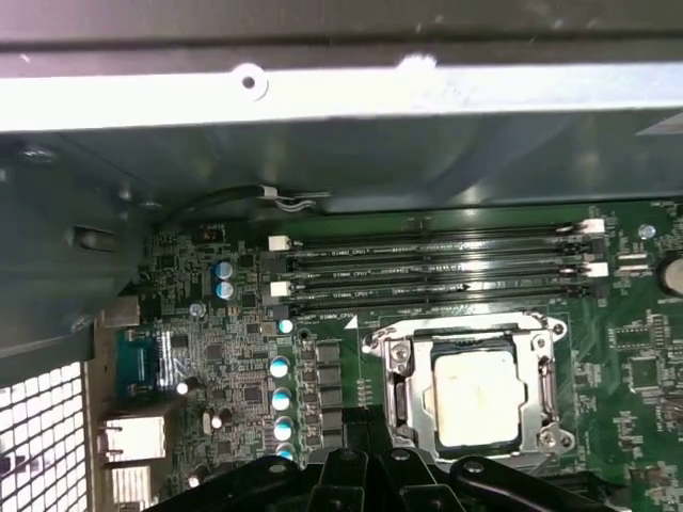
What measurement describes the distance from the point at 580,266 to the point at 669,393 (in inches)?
3.38

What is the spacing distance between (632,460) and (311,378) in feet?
0.549

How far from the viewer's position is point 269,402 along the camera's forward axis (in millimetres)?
200

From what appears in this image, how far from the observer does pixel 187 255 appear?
201 mm

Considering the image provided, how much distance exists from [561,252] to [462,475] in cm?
14.2

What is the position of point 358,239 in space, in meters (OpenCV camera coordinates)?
(0.009, -0.010, 0.205)

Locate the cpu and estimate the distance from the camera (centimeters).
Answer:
[477,398], 19.9 centimeters

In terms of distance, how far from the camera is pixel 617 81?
0.059 m

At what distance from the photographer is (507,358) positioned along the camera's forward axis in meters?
0.200

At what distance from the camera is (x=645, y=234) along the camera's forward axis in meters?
0.215

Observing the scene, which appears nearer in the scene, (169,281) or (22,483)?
(22,483)

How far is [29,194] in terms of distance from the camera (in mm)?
92

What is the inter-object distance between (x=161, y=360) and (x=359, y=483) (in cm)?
13.5

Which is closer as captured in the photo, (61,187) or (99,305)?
(61,187)

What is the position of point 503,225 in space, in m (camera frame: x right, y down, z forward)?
(0.081, -0.017, 0.210)

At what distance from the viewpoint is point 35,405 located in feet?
0.437

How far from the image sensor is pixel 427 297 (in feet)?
0.676

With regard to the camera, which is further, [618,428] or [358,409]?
[618,428]
